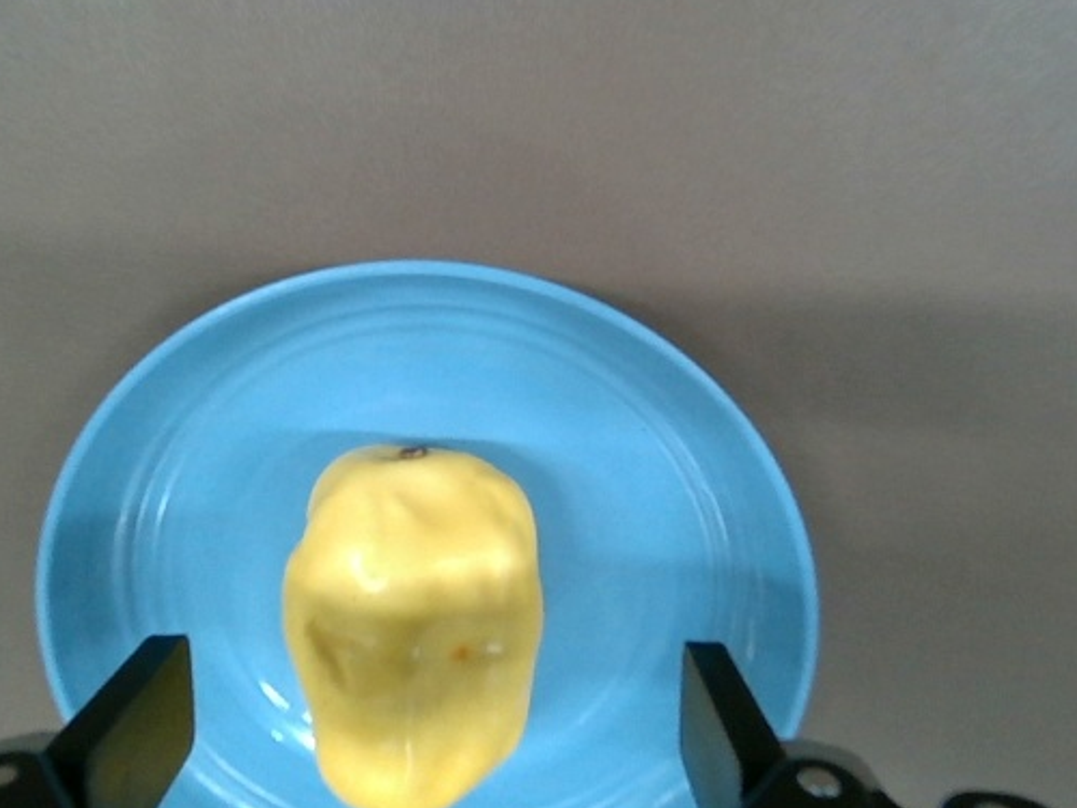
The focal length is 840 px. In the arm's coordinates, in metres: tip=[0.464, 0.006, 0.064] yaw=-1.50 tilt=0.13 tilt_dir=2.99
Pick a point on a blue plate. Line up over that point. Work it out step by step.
Blue plate: at (673, 531)
Going straight down, the gripper lands at: (448, 621)
Error right in the image ≈ 0.054 m
Error up in the image ≈ 0.002 m
Image right, in the arm's axes = (cos(yaw), sin(yaw)) = (cos(-1.50), sin(-1.50)) = (0.071, -0.997)
Image up, in the arm's axes = (-sin(yaw), cos(yaw)) = (0.997, 0.071)
Move = error right × image right + error up × image up = 0.054 × (0.071, -0.997) + 0.002 × (0.997, 0.071) = (0.006, -0.054) m
Goal = tip + move = (0.464, 0.006) + (0.006, -0.054) = (0.470, -0.048) m
Length of the move = √(0.006² + (-0.054)²) = 0.054 m
Already lined up (within 0.02 m)? 0.054 ≥ 0.02, so no
